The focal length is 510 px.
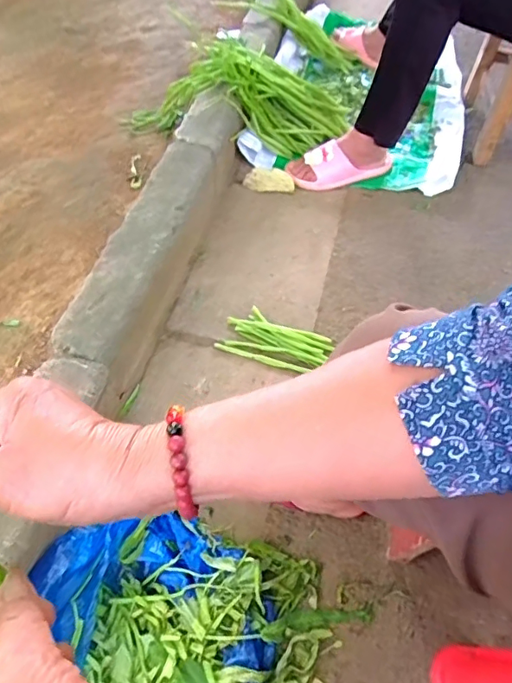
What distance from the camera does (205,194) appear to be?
95.7cm

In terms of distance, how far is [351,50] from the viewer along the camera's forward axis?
51.98 inches

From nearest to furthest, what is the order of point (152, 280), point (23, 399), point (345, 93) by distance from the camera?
1. point (23, 399)
2. point (152, 280)
3. point (345, 93)

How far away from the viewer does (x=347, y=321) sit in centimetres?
90.1

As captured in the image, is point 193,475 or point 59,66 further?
point 59,66

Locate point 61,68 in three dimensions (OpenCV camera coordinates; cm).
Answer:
(-47.8, -67.2, 125.3)

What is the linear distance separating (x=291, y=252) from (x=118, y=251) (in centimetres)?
35.4

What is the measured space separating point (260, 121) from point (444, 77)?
53.6 centimetres

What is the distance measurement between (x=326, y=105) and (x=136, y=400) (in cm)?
75.3

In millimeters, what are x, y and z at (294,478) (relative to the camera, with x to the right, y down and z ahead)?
(19, 67, 249)

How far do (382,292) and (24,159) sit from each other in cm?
77.7

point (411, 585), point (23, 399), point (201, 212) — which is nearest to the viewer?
point (23, 399)

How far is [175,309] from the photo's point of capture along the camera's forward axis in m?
0.895

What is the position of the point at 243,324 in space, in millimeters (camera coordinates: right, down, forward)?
(-21, -29, 866)

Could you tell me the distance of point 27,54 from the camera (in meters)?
1.274

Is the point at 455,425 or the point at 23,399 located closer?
the point at 455,425

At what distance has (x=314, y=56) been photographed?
1299 millimetres

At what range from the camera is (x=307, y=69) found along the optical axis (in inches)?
51.75

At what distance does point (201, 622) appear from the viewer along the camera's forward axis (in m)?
0.600

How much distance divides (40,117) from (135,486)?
1.141 metres

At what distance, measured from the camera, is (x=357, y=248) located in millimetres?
989

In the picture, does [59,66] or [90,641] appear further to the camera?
[59,66]

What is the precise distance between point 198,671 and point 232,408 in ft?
1.534
